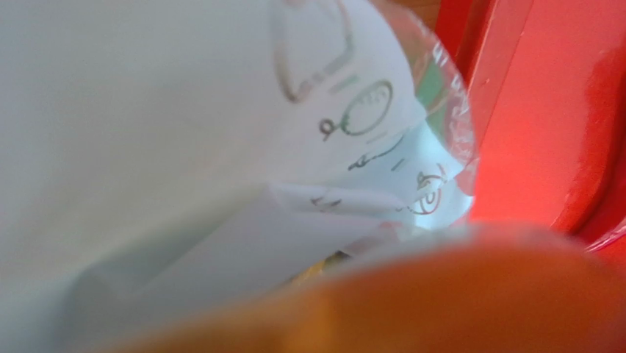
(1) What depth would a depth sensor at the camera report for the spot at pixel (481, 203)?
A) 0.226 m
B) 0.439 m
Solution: A)
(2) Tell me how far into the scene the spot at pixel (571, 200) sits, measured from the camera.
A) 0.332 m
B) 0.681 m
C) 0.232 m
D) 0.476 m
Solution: C)
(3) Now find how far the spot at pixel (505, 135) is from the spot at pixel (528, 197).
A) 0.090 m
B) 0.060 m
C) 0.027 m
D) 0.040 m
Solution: B)
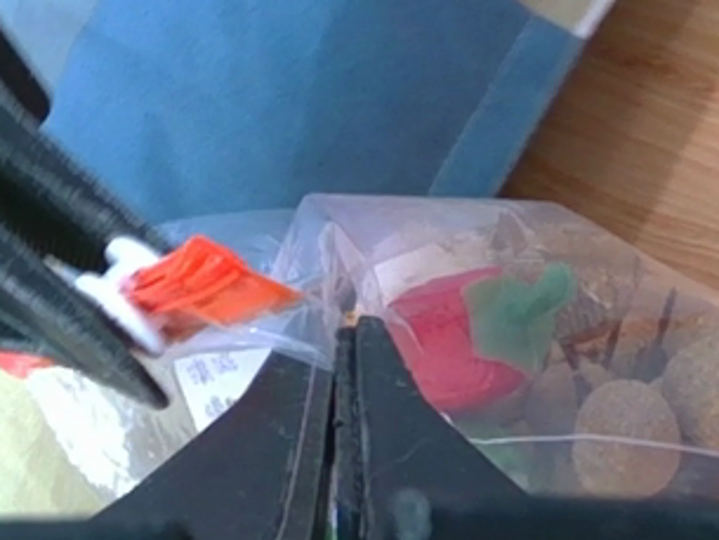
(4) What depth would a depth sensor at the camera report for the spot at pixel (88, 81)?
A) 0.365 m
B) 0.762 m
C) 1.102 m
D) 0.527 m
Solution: A)
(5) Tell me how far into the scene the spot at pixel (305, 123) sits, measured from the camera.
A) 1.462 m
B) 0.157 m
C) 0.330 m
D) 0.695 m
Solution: C)
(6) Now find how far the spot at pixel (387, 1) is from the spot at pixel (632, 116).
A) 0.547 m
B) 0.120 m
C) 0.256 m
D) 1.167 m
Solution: B)
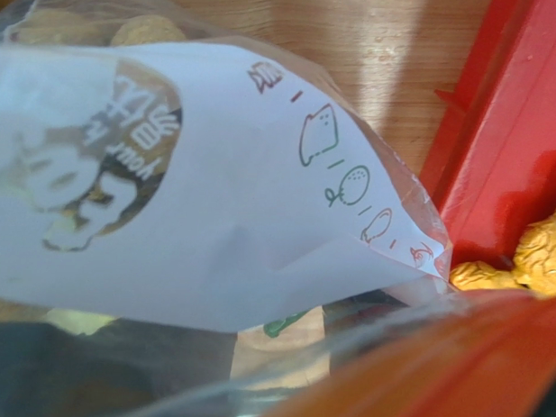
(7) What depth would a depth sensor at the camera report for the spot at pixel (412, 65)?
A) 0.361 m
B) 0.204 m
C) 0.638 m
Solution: B)
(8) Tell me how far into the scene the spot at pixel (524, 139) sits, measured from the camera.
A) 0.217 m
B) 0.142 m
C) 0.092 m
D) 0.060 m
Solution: A)
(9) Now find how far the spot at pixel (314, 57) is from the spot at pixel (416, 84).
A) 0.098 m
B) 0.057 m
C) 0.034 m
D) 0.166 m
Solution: B)
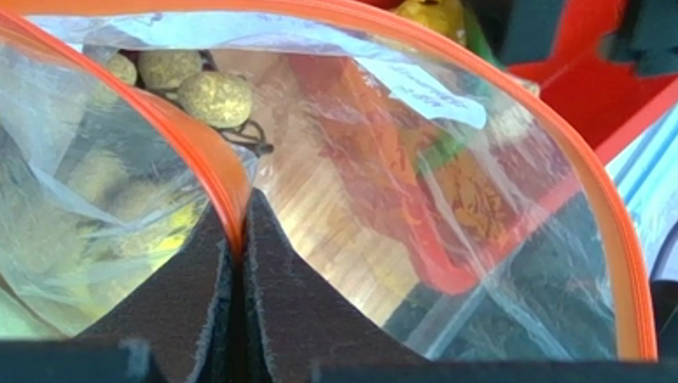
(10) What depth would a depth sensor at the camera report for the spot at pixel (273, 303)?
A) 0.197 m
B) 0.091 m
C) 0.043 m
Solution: B)
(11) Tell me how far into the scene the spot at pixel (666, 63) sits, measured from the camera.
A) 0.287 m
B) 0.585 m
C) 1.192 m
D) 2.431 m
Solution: A)
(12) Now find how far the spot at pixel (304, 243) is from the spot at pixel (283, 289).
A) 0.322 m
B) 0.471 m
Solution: A)
